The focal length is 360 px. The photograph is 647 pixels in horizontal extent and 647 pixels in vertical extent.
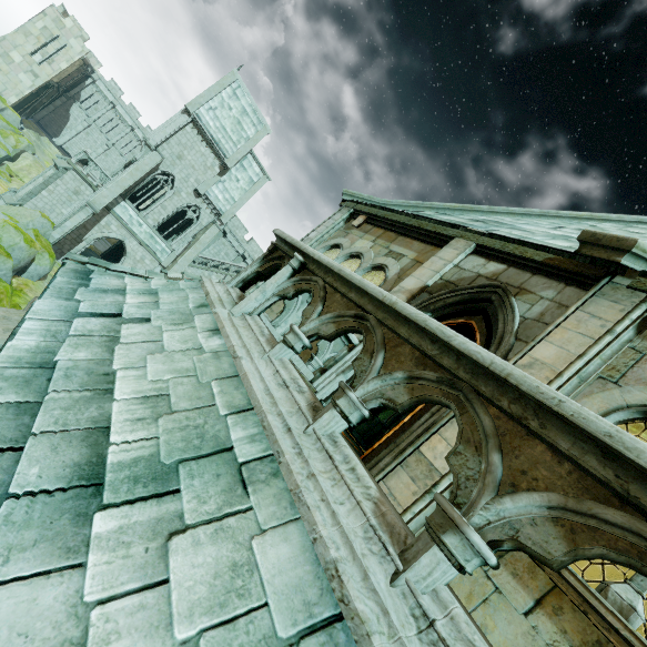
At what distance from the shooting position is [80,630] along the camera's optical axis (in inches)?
49.8

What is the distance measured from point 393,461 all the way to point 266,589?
3.09 m

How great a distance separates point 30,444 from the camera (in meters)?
1.94

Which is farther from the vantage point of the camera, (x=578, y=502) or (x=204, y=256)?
(x=204, y=256)

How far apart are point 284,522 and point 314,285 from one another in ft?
7.77

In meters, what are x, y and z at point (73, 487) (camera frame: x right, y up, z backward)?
(-1.26, -0.82, -1.76)

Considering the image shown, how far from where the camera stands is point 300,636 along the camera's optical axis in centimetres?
131

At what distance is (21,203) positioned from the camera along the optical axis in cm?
2562

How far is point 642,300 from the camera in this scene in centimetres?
417

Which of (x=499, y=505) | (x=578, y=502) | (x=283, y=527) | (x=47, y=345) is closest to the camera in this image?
(x=578, y=502)

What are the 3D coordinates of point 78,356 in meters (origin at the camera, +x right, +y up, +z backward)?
(-1.97, -0.26, -2.78)

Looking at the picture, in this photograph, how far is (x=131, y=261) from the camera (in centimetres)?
2970

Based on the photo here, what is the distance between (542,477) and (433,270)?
16.6 ft

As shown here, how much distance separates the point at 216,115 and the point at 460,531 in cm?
3415

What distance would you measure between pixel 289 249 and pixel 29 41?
55424mm

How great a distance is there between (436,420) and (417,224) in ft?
15.0

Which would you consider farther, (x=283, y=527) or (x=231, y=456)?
(x=231, y=456)

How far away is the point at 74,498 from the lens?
5.59 ft

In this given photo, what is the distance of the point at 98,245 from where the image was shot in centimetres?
4015

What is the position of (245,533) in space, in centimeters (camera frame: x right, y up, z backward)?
(-37, -98, -166)

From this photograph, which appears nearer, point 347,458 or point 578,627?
point 347,458

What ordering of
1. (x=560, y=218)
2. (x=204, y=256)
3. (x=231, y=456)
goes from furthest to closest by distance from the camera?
(x=204, y=256)
(x=560, y=218)
(x=231, y=456)

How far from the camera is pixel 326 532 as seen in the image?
1670mm
